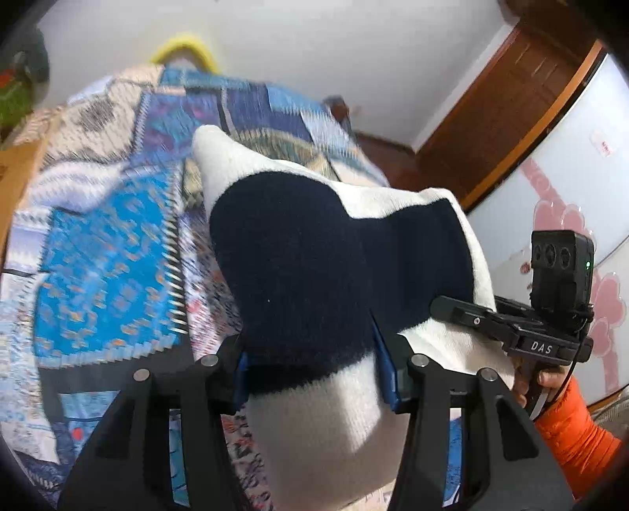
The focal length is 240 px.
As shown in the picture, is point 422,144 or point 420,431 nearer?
point 420,431

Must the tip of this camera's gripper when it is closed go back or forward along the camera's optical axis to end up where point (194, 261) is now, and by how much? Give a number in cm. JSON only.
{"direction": "forward", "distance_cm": 9.6}

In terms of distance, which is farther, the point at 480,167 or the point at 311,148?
the point at 480,167

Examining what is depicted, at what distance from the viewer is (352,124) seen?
1746 mm

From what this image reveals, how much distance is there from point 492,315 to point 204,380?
0.19 metres

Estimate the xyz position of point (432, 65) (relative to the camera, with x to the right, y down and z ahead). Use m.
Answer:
(0.929, -1.503, 1.325)

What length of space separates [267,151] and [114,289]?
0.30 m

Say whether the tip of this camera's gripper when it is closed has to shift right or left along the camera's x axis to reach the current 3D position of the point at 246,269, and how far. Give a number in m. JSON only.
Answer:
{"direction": "left", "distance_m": 0.029}

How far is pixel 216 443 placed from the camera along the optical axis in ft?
0.14

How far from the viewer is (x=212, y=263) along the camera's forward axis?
0.23 m

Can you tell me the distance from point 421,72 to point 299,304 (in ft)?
6.98

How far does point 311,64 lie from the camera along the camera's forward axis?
1.17 m

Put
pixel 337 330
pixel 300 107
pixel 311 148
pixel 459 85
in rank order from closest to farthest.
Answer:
1. pixel 337 330
2. pixel 311 148
3. pixel 300 107
4. pixel 459 85

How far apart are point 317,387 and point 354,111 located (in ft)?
6.42

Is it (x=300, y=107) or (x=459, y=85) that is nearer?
(x=300, y=107)

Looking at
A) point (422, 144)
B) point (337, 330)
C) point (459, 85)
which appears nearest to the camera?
point (337, 330)

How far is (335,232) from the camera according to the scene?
0.12 metres

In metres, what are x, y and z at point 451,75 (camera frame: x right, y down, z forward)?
(1.188, -1.562, 1.434)

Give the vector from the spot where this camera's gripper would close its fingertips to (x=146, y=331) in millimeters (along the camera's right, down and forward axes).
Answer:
(-159, 39, 47)

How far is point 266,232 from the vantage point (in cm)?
10.6

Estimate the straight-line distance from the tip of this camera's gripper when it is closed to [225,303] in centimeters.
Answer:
11.5

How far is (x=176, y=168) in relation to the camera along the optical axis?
289mm

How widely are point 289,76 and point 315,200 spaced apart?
1531mm

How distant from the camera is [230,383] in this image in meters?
0.07

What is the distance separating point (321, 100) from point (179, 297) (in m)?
1.68

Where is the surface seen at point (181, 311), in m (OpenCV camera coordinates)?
(-0.126, 0.054, 0.196)

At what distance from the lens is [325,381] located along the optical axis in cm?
7.7
